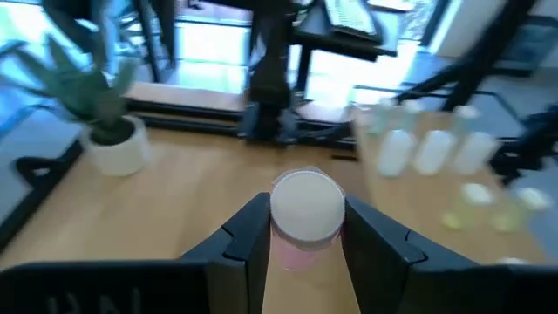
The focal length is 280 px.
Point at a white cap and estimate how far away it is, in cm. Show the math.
Position in the image: (475, 192)
Edges: (462, 194), (491, 194)
Apparent size = 491 − 462 = 29 px
Physical size ≈ 3.2 cm
Distance from the camera = focal length × physical size ÷ apparent size = 280 × 3.2 ÷ 29 = 30.9 cm
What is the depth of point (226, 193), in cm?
52.9
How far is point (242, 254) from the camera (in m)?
0.06
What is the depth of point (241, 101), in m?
0.72
